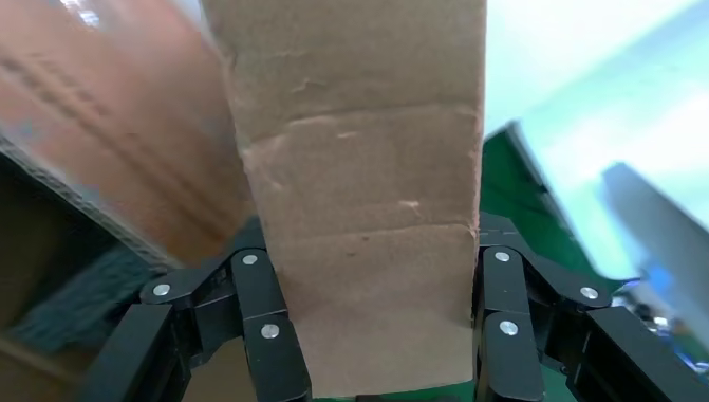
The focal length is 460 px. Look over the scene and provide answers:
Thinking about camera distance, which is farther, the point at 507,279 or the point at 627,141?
the point at 627,141

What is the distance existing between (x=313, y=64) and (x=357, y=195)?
0.108 ft

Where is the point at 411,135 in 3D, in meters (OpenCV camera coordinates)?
(0.013, -0.015, 0.105)

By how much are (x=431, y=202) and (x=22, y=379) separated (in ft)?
1.270

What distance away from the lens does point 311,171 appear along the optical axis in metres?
0.109

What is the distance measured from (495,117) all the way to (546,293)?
0.293 metres

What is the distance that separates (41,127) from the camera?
13.8 cm

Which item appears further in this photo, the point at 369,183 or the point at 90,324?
the point at 90,324

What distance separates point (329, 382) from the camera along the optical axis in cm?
14.2

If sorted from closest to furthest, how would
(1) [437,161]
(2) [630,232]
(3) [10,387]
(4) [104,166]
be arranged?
(1) [437,161] < (4) [104,166] < (3) [10,387] < (2) [630,232]

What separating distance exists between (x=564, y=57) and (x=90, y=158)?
13.51 inches

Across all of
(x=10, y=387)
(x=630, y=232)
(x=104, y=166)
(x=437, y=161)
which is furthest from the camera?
(x=630, y=232)

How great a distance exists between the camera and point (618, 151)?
0.863 m

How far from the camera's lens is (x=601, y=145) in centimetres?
85.1

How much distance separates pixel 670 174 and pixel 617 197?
0.090 meters

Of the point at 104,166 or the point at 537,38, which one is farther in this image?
the point at 537,38

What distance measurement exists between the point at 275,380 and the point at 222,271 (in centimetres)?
4.6

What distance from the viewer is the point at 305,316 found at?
0.424ft

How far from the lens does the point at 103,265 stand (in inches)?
12.44

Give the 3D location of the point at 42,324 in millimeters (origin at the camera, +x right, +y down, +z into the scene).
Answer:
(-235, 93, 341)

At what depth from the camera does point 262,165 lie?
10.7cm

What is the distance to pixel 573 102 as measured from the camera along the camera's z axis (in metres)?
0.799

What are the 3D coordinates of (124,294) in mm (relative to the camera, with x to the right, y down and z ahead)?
(-170, 69, 336)
